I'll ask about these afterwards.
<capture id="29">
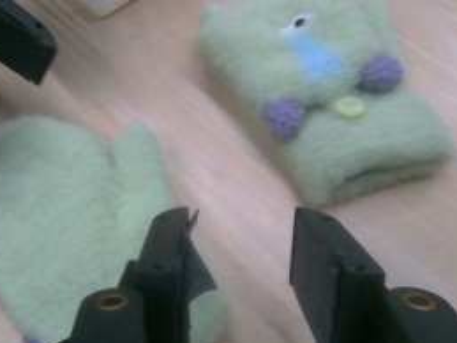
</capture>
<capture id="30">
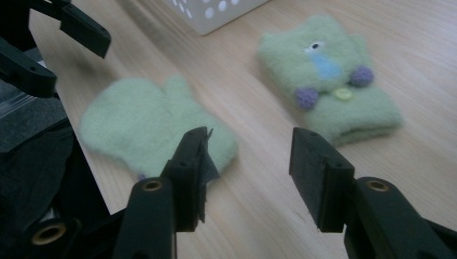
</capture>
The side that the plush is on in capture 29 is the right.
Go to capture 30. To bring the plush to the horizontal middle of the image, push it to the left.
